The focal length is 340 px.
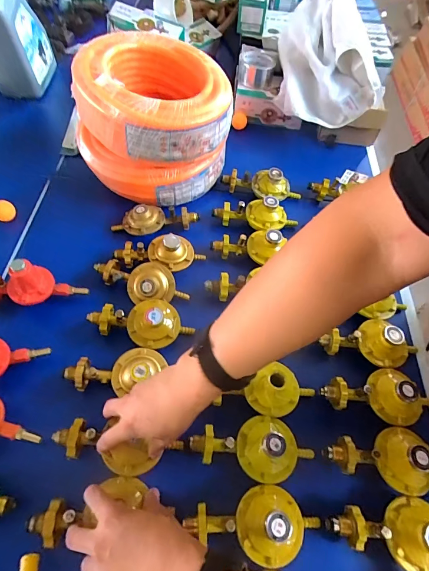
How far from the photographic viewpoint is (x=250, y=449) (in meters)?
0.450

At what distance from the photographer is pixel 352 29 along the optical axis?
0.931 meters

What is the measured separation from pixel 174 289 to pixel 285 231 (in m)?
0.283

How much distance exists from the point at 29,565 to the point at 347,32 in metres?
1.295

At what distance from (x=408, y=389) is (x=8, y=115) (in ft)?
3.602

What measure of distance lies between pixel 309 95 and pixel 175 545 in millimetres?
840

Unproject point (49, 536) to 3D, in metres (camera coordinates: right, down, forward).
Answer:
(-0.190, 0.290, 0.392)

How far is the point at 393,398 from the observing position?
50.0 centimetres

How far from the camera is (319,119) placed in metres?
0.785

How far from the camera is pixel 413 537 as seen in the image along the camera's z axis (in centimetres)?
40.3

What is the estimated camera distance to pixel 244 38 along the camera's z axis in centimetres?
91.5

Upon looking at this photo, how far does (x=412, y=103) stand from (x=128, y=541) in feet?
9.375

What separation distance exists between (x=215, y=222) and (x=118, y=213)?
10.25 inches

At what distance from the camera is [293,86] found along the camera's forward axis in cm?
74.8

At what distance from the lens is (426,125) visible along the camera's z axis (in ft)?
7.095

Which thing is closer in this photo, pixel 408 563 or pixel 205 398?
pixel 205 398

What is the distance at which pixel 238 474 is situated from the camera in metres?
0.457

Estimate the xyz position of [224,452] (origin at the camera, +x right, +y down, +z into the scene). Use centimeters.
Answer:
(1.3, 23.2, 47.0)

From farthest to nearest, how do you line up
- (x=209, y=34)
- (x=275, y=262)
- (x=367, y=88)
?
1. (x=209, y=34)
2. (x=367, y=88)
3. (x=275, y=262)

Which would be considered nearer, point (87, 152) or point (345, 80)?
point (87, 152)

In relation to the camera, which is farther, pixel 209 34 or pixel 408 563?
pixel 209 34

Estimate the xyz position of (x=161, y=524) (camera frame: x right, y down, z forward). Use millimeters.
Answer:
(-54, 242, 342)

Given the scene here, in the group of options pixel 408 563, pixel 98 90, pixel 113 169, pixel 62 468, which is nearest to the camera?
pixel 408 563
